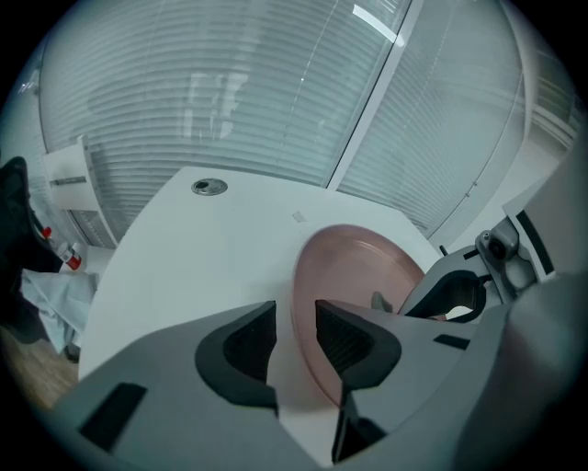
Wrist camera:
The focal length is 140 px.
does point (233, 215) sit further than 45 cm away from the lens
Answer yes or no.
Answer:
No
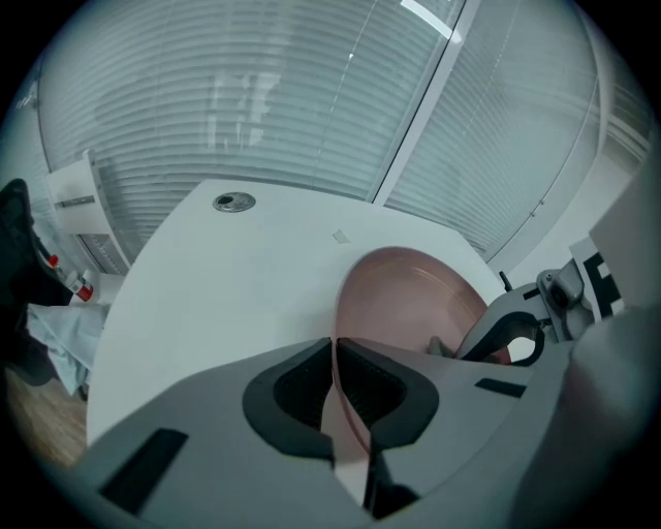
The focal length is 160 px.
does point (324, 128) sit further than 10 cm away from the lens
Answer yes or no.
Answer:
Yes
